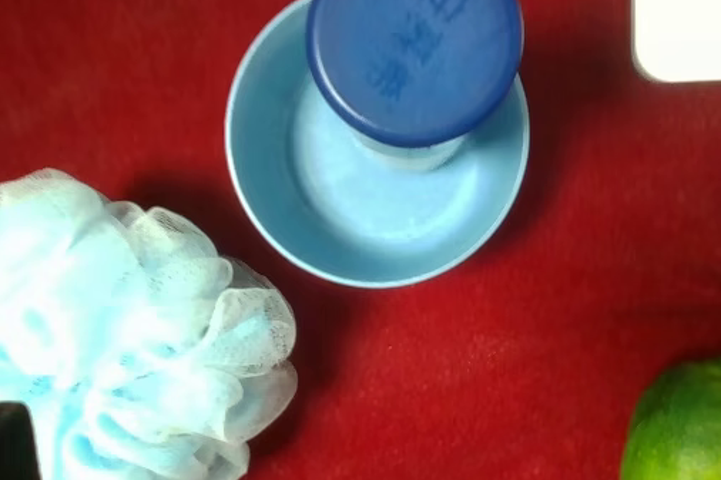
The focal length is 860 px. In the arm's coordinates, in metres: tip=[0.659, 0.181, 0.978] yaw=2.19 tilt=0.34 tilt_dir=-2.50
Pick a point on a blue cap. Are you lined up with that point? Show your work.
Blue cap: pixel (413, 16)
Where the gripper would land: (381, 288)
Error right in the picture ≈ 0.007 m
Error up in the picture ≈ 0.076 m
Picture right, in the arm's axes = (cos(yaw), sin(yaw)) = (cos(2.19), sin(2.19)) = (-0.580, 0.814)
Picture up, in the arm's axes = (-sin(yaw), cos(yaw)) = (-0.814, -0.580)
Move = error right × picture right + error up × picture up = 0.007 × (-0.580, 0.814) + 0.076 × (-0.814, -0.580) = (-0.066, -0.038) m
Target = tip + move = (0.659, 0.181) + (-0.066, -0.038) = (0.593, 0.143) m
Distance to move = √((-0.066)² + (-0.038)²) = 0.076 m
Lined up (within 0.02 m)? 0.076 ≥ 0.02, so no
